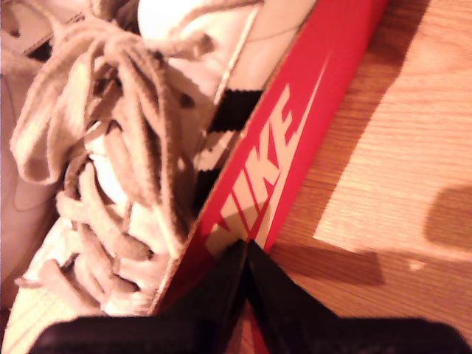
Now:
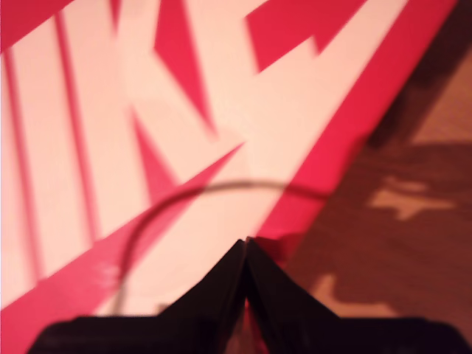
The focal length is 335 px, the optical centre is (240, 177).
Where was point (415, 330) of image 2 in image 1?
on the gripper
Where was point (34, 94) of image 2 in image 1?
out of view
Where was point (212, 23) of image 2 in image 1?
out of view
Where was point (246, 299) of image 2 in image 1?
on the gripper
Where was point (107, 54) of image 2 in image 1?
out of view
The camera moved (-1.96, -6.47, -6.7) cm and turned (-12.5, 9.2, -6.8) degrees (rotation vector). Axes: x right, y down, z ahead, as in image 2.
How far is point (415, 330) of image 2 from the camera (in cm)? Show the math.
Same point in image 1: it moves with the camera, so can't triangulate
Depth by eye ≈ 5.5 cm
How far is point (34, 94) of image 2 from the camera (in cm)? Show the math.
Same point in image 1: out of view, so can't triangulate
Depth by eye ≈ 16.2 cm
